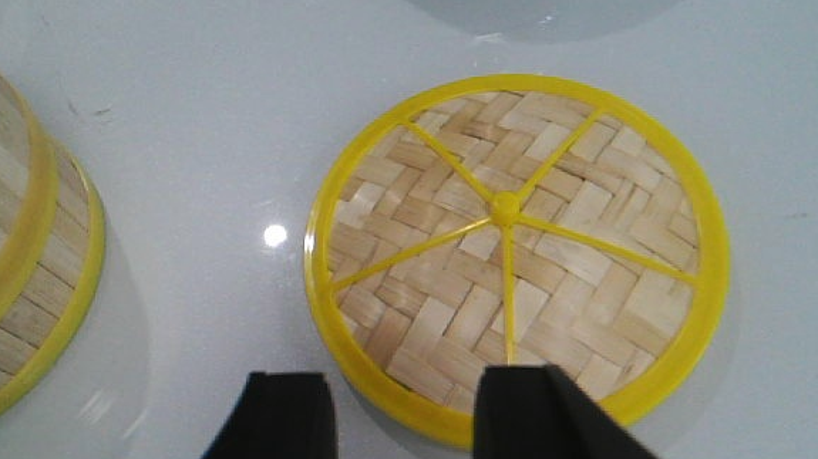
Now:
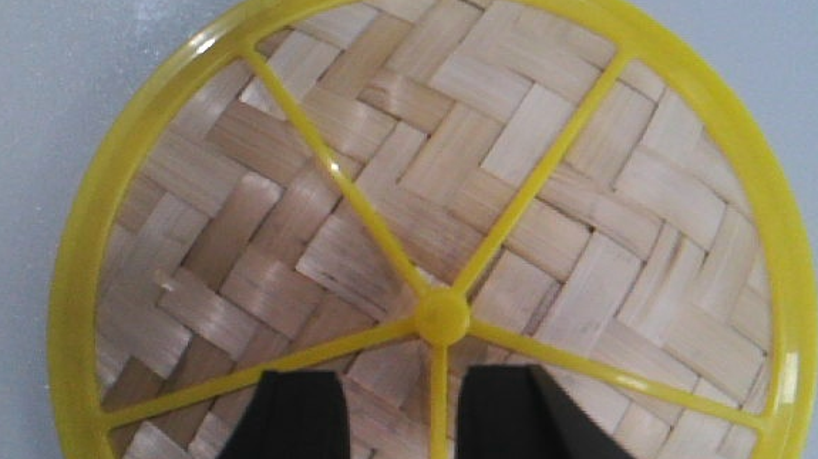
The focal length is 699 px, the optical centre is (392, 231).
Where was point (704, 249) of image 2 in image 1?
[649, 193]
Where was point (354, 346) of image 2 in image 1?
[462, 233]
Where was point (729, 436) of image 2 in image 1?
[676, 287]
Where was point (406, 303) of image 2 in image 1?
[487, 211]
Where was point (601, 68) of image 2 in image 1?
[585, 116]
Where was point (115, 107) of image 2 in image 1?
[333, 160]
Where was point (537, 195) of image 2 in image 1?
[553, 164]
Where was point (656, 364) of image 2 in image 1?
[626, 243]
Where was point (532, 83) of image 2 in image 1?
[549, 122]
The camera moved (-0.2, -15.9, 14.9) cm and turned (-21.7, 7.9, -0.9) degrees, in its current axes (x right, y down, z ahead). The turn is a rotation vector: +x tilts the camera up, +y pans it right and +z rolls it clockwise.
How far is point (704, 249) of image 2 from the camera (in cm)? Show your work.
Same point in image 1: (649, 193)
Lens distortion: small
Corrected for the turn = (649, 193) rotated by (21.7, -7.9, 0.9) degrees = (565, -81)
Shift in y = -81 - 249 = -330 px
Pixels from centre = -81 - 231 = -312 px
Depth = (focal length * move down - pixels from centre * move ahead) / shift = (699 * (-15.9) - (-312) * 14.9) / (-330) = (-11114.1 - (-4648.8)) / (-330) = -6465.3 / (-330) = 19.6 cm
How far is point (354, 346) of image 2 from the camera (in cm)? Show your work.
Same point in image 1: (462, 233)
Lens distortion: small
Corrected for the turn = (462, 233) rotated by (21.7, -7.9, 0.9) degrees = (368, -44)
Shift in y = -44 - 346 = -390 px
Pixels from centre = -44 - 231 = -275 px
Depth = (focal length * move down - pixels from centre * move ahead) / shift = (699 * (-15.9) - (-275) * 14.9) / (-390) = (-11114.1 - (-4097.5)) / (-390) = -7016.6 / (-390) = 18.0 cm
